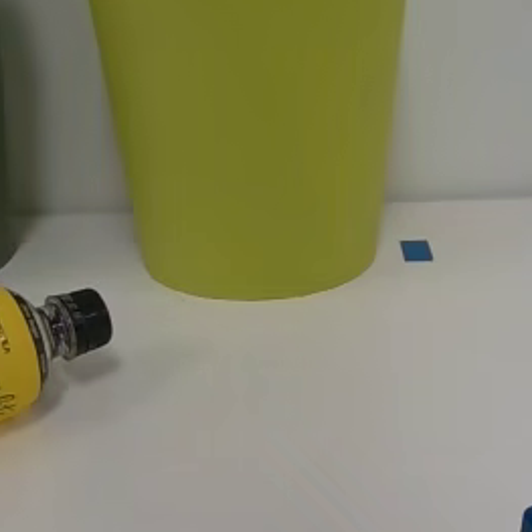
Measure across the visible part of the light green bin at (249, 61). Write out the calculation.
Physical size ~ 16.6 cm
Opposite edges: (108, 88), (395, 75)
Apparent size = sqrt((395 - 108)**2 + (88 - 75)**2) = 287 px
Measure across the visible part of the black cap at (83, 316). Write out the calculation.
Physical size ~ 3.0 cm
Opposite edges: (70, 293), (100, 346)
Apparent size = sqrt((100 - 70)**2 + (346 - 293)**2) = 61 px
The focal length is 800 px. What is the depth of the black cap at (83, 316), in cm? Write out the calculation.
Depth = focal length * physical size / apparent size = 800 * 3.0 / 61 = 39.3 cm
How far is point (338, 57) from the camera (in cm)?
41.8
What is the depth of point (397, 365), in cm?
40.0
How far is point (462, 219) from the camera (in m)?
0.586
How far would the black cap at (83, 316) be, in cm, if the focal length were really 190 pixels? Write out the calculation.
Depth = focal length * physical size / apparent size = 190 * 3.0 / 61 = 9.3 cm
